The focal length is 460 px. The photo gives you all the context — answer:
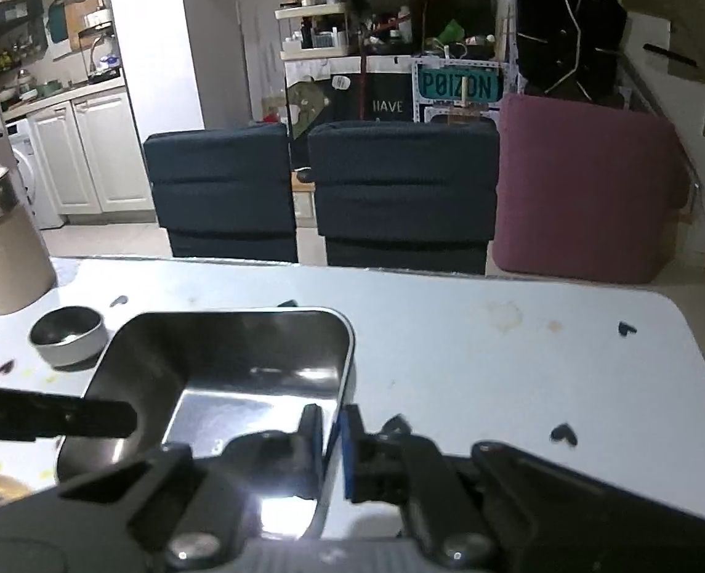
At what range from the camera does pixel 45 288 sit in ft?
2.176

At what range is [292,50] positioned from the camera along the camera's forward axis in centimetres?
192.0

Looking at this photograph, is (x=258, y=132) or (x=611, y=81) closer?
(x=258, y=132)

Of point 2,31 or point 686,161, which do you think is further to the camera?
point 2,31

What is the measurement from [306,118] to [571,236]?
4.348 ft

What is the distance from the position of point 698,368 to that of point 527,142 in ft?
4.574

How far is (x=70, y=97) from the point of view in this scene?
6.997 ft

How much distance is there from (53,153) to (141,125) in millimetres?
815

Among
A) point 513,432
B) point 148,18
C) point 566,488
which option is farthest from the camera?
point 148,18

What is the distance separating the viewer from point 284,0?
2037mm

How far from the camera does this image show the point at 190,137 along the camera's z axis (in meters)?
0.983

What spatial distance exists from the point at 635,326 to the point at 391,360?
1.059 ft

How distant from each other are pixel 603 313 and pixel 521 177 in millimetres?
1309

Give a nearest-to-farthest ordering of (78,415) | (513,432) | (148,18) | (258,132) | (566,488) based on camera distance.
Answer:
(566,488), (78,415), (513,432), (258,132), (148,18)

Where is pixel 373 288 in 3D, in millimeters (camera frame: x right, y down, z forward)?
(28, 2, 609)

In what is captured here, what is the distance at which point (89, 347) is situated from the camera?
507mm

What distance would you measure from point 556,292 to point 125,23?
2278 mm

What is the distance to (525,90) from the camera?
1.683m

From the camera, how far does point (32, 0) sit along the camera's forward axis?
7.044 ft

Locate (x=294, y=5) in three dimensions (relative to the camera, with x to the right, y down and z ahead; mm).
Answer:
(-255, -1324, 1849)

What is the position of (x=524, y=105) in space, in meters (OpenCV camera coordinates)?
(0.670, -0.703, 1.591)

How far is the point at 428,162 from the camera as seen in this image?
0.899m

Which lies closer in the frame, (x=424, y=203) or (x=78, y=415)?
(x=78, y=415)
